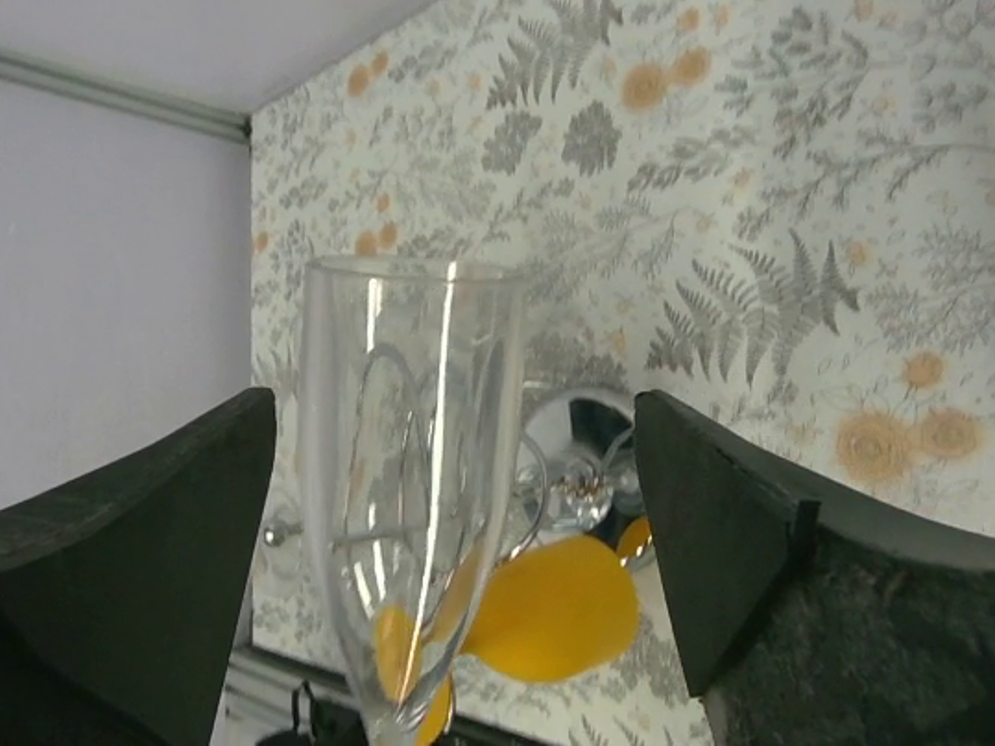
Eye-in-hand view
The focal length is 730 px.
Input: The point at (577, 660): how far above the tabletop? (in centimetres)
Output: 12.7
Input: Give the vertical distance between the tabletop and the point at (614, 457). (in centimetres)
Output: 1.8
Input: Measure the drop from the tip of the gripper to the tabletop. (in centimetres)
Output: 39.6
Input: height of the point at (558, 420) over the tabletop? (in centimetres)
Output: 2.0
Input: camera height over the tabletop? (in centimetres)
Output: 50.4
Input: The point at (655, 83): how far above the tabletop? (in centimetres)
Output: 0.0
